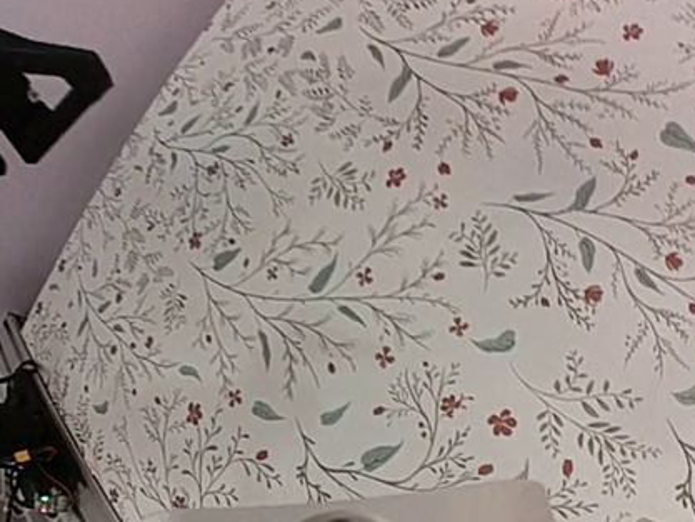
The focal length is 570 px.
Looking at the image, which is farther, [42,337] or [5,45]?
[42,337]

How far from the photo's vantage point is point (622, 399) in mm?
287

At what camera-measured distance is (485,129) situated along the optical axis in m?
0.399

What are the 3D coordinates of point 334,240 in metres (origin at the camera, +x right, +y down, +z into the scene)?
(-0.010, -0.015, 0.435)

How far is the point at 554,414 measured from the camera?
305 millimetres

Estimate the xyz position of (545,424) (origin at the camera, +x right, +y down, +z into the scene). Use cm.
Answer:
(11.5, 9.3, 30.5)

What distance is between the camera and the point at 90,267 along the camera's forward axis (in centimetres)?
61.2

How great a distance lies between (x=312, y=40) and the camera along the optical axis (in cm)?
54.2

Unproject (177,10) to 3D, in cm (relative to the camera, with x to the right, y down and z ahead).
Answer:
(-22.1, -32.9, 67.7)

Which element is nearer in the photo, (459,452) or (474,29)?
(459,452)

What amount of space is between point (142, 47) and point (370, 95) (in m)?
0.369

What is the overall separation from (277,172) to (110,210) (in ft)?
0.837

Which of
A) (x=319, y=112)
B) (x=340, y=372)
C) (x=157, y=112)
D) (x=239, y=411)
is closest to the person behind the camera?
(x=340, y=372)

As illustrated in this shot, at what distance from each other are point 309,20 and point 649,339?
45.0 cm

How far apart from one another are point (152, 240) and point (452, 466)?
38.3cm

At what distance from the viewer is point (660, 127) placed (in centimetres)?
32.8

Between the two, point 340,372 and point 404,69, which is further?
point 404,69

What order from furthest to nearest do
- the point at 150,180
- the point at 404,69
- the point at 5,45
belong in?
the point at 150,180
the point at 404,69
the point at 5,45

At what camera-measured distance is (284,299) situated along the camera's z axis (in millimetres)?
441

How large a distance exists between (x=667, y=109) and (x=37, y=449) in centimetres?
61.0

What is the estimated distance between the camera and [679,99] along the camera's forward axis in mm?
326

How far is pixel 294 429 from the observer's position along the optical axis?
39.3 centimetres

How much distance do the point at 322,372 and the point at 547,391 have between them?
0.159 m
